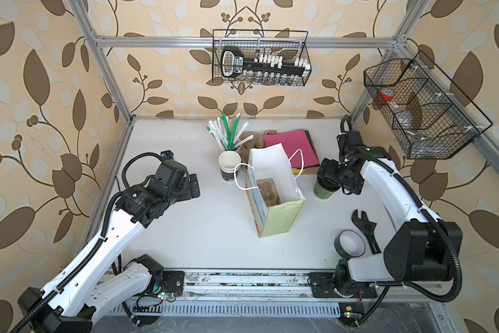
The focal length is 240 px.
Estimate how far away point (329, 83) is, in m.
1.10
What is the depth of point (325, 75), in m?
1.07
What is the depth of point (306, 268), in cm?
79.3
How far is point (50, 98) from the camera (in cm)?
73.0
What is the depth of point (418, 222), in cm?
43.2
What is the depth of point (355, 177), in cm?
68.4
